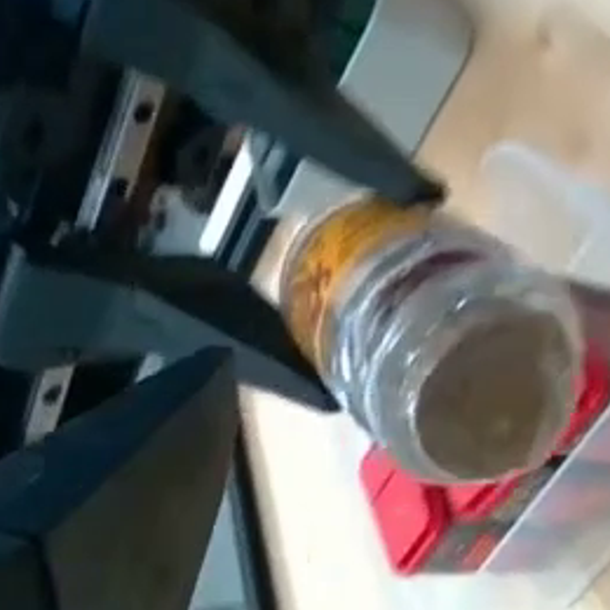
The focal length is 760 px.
the toppled jar @ (432, 324) grip opening - 3.7 cm
the toppled jar @ (432, 324) camera depth - 11.1 cm
